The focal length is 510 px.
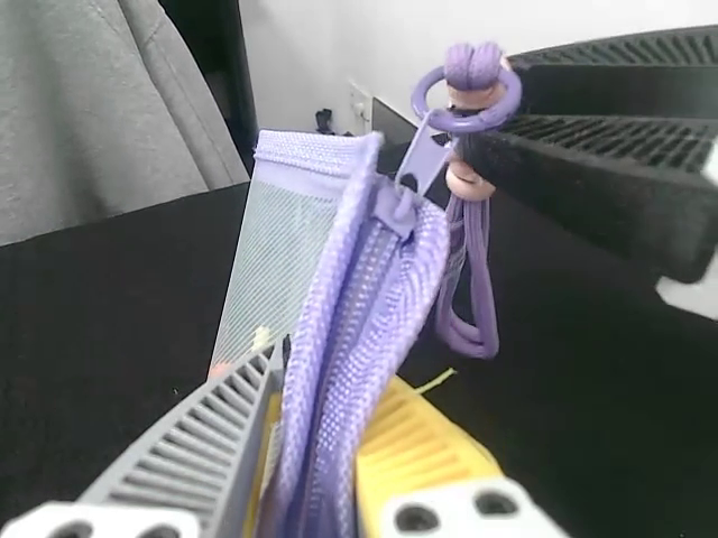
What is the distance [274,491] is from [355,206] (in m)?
0.06

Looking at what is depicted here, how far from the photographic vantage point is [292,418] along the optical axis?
0.10 m

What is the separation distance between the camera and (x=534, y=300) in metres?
0.41

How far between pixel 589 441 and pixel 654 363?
9.0 centimetres

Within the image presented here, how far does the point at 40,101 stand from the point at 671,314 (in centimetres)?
61.9

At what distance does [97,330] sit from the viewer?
404 mm

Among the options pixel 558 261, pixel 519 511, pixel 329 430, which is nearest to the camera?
pixel 519 511

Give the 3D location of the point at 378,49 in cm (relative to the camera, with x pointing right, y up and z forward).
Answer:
(7.9, 51.1, 122.5)

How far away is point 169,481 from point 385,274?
0.180ft

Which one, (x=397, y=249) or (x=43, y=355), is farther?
(x=43, y=355)

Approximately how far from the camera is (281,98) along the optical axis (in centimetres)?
167.7

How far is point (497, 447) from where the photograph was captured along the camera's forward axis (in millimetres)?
309

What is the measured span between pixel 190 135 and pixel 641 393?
52.5 cm

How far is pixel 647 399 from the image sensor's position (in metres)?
0.33

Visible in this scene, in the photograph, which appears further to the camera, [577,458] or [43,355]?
[43,355]

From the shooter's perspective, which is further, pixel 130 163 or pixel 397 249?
pixel 130 163

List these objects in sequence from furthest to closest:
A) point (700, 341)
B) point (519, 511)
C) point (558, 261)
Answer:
point (558, 261)
point (700, 341)
point (519, 511)

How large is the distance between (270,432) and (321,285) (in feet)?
0.11

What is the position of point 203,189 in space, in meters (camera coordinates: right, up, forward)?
(-0.177, 0.092, 0.638)

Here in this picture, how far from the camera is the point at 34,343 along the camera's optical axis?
0.40 m

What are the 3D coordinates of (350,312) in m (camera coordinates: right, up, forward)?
(0.001, -0.010, 0.106)

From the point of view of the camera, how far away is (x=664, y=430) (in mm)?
314

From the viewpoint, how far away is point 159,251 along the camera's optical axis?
19.22 inches
